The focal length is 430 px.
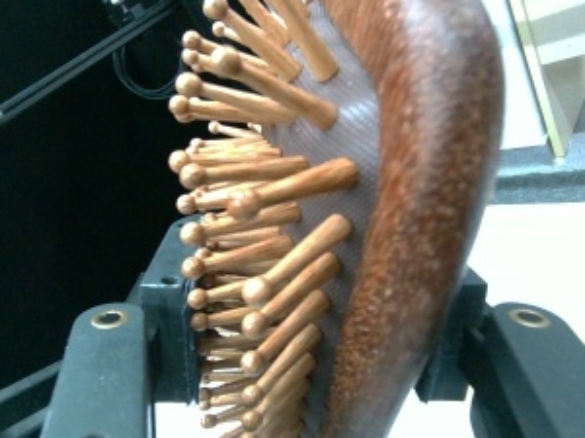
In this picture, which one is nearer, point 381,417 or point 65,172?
point 381,417

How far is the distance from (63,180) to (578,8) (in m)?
1.422

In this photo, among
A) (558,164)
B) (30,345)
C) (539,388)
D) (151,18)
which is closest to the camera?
(539,388)

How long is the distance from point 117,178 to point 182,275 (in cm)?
127.6

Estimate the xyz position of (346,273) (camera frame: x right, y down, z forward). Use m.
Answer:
(0.009, 0.009, 0.070)

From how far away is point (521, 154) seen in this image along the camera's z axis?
1446 mm

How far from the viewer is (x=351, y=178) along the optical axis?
0.065 meters

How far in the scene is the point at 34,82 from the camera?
1.063 metres

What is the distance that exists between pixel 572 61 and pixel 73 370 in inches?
70.43

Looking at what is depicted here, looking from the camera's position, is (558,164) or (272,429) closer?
(272,429)

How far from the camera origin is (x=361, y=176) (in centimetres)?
6.4

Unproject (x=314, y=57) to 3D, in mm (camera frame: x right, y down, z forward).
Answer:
(3, -26, 68)

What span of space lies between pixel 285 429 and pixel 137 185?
1.300 metres

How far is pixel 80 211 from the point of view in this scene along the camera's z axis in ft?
3.823

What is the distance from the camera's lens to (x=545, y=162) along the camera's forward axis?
1.427 metres

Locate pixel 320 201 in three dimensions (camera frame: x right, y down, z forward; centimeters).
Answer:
(0.5, -0.3, 7.1)

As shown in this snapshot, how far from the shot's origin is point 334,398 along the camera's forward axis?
7.4cm

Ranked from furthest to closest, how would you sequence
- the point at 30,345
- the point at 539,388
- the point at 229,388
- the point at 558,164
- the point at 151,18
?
1. the point at 558,164
2. the point at 151,18
3. the point at 30,345
4. the point at 229,388
5. the point at 539,388

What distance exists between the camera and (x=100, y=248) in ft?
3.954

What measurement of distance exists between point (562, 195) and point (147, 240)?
1256 millimetres

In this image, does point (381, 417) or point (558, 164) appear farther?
point (558, 164)

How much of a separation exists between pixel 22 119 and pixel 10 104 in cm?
5.5

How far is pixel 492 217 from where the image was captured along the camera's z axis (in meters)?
0.459
